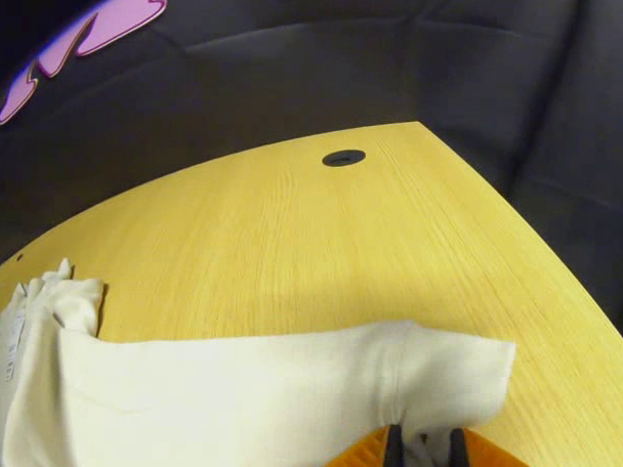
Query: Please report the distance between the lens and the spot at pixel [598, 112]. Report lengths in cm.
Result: Depth: 30.4 centimeters.
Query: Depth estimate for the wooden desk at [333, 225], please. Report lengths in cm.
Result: The wooden desk at [333, 225] sits about 26.4 centimeters away.
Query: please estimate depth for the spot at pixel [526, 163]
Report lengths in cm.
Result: Maybe 43.5 centimeters.
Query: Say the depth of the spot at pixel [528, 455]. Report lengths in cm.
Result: Close to 8.5 centimeters.
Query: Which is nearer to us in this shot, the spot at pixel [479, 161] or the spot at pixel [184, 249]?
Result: The spot at pixel [184, 249] is nearer.
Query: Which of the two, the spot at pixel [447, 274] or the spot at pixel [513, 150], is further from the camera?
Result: The spot at pixel [513, 150].
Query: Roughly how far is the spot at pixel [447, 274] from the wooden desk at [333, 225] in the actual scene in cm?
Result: About 10.6 centimeters, straight-line.
